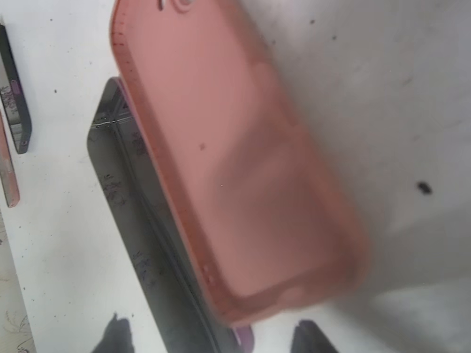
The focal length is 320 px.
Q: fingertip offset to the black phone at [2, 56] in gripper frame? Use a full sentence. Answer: Relative to the jaws and in their own frame, the black phone at [2, 56] is 24.8 centimetres to the left, 1.6 centimetres up and 33.4 centimetres forward.
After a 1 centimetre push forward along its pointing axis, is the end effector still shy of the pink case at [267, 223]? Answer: yes
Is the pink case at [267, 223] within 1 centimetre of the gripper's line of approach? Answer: no
